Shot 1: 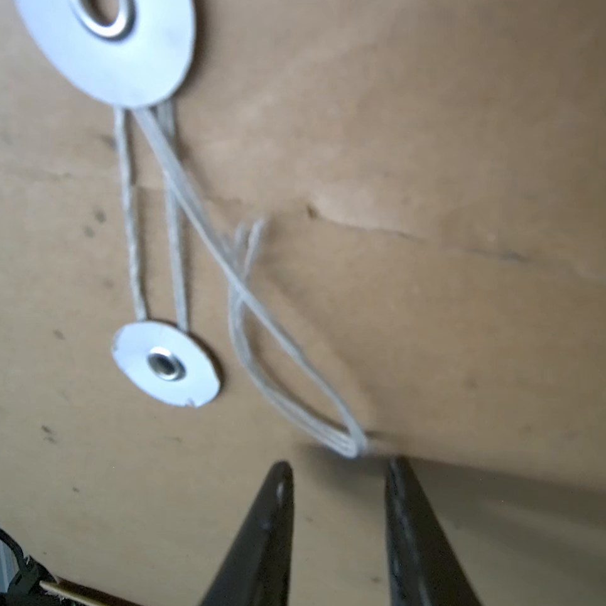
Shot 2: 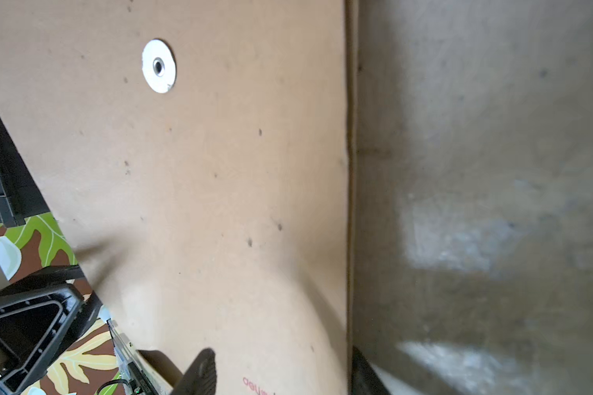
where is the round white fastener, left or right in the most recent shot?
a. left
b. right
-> a
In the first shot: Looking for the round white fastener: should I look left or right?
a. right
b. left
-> b
